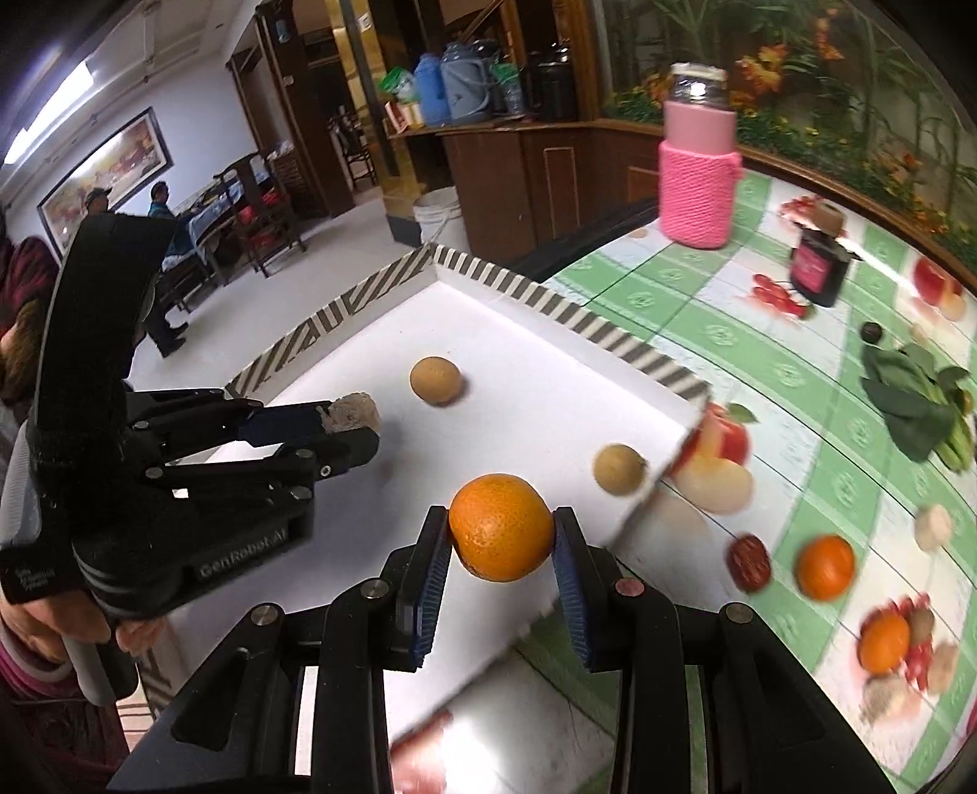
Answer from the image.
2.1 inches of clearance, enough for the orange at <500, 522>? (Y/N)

Y

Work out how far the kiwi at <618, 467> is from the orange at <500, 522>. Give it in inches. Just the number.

3.1

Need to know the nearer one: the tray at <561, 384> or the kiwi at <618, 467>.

kiwi

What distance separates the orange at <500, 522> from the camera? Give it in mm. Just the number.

102

